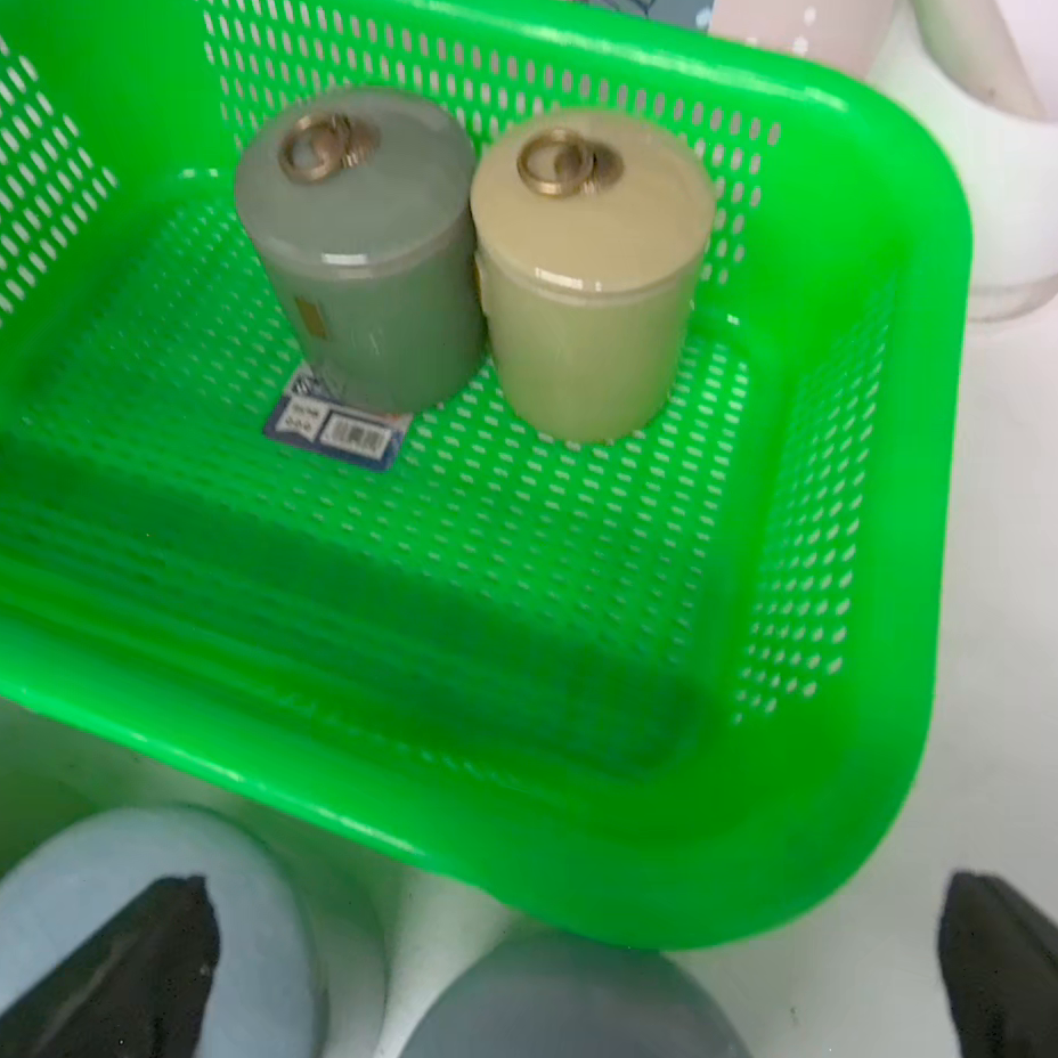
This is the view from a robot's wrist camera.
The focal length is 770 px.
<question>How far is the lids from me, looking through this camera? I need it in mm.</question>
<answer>245 millimeters.</answer>
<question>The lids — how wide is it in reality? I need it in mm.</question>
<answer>79 millimeters.</answer>
